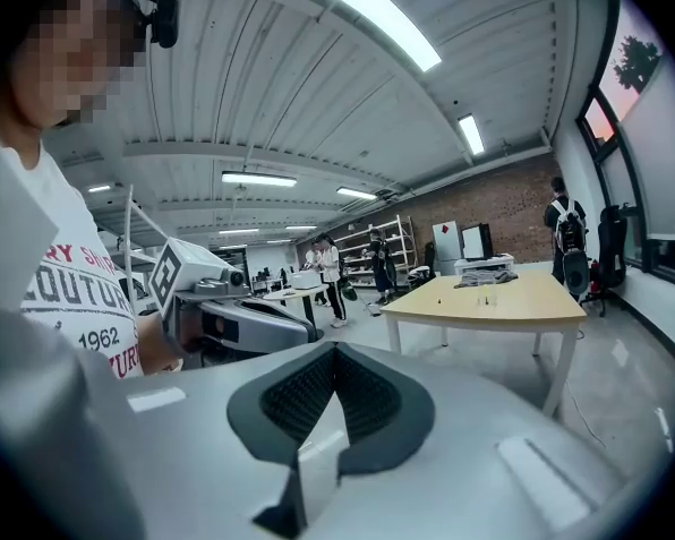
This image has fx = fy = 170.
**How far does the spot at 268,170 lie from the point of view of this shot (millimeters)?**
2775 millimeters.

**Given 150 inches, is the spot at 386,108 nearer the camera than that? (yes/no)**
Yes.

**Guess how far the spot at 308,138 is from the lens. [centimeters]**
215.9 centimeters.

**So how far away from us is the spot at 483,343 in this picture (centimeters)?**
141.6 centimeters.

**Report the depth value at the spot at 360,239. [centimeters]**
549.6 centimeters.

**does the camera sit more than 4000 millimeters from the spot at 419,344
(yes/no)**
No.

